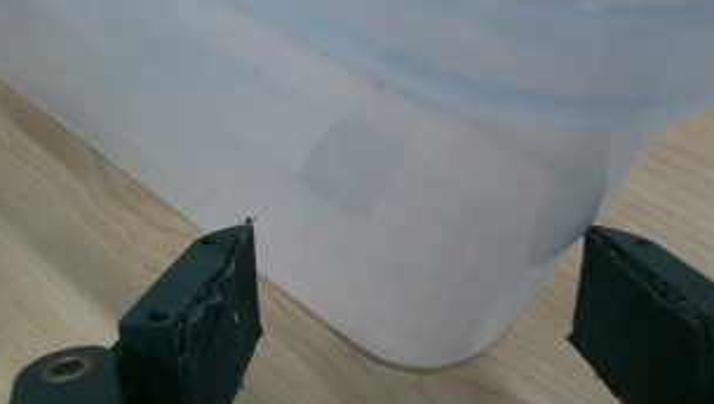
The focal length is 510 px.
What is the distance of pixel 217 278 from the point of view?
79 millimetres

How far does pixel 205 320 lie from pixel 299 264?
5.3cm

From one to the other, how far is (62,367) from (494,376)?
10.0 cm

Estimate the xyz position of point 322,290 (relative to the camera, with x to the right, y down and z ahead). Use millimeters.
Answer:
(-9, 23, 131)

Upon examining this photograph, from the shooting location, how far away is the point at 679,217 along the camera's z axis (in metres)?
0.162

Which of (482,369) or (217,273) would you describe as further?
(482,369)

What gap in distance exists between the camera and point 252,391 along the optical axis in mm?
126

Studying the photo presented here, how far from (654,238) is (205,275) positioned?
140mm

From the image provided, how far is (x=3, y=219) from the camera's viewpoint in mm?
153

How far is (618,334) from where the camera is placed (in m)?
0.082

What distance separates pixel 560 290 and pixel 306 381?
3.00 inches

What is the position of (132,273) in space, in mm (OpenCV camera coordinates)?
(-63, 20, 145)

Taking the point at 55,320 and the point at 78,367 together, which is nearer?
the point at 78,367

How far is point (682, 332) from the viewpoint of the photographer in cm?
6.8

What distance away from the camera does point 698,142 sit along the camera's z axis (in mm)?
182

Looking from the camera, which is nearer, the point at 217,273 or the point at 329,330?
the point at 217,273

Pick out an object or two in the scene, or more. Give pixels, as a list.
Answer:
- clear plastic box (430, 179)

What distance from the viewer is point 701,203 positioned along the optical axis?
0.543ft
